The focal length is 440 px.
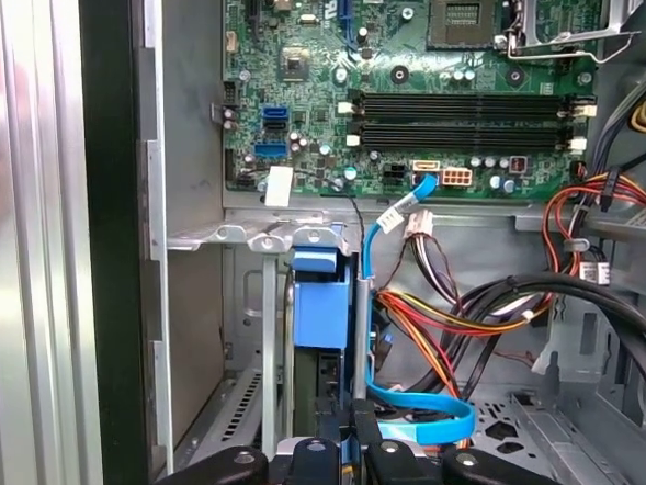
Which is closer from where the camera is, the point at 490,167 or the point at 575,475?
the point at 575,475

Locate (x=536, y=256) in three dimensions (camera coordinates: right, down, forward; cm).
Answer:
(15.2, 1.0, 31.0)

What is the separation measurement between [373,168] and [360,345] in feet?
0.491

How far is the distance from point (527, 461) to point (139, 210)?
0.251 meters

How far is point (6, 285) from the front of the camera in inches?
13.60

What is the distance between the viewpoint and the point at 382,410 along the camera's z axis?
0.226m

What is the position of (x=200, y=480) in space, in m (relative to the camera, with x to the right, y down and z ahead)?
(-0.028, 0.054, 0.096)

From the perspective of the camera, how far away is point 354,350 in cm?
18.3

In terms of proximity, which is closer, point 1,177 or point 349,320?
point 349,320

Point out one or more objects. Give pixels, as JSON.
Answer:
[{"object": "light blue data cable", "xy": [444, 431]}]

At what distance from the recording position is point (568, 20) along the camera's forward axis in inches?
10.96

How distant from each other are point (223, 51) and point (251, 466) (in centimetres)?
27.2

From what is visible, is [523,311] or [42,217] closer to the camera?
[523,311]

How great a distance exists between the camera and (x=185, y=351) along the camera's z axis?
0.242m

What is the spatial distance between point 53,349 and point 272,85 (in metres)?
0.278

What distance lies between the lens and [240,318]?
0.332 meters

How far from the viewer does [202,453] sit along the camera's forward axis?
217 mm

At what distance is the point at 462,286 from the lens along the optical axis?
1.035 ft
